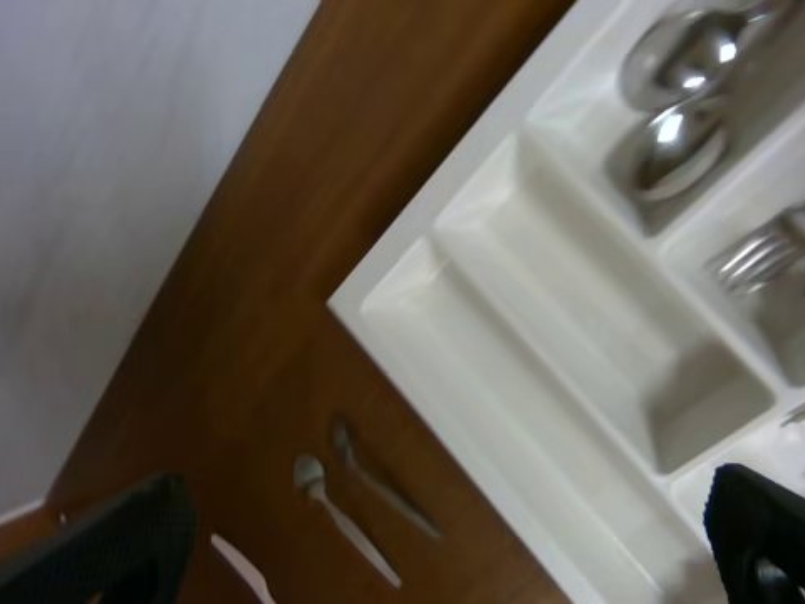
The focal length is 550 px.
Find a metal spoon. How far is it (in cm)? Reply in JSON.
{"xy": [681, 141], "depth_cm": 29.9}
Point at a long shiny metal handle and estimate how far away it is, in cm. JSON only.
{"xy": [342, 520], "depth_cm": 47.4}
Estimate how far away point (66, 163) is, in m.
0.360
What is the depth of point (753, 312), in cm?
30.6
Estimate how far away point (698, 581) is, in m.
0.343
